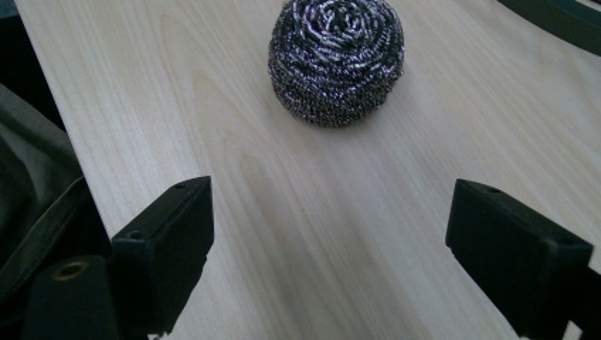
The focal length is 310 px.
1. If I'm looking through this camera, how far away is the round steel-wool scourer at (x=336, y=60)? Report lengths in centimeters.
~12.4 cm
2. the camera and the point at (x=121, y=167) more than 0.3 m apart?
no
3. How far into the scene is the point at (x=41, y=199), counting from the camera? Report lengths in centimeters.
~23.7 cm
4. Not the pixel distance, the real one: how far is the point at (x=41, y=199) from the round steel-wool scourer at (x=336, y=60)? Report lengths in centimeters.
~25.2 cm
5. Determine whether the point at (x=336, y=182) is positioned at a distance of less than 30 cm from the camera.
yes
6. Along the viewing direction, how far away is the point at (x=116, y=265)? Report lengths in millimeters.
~63 mm
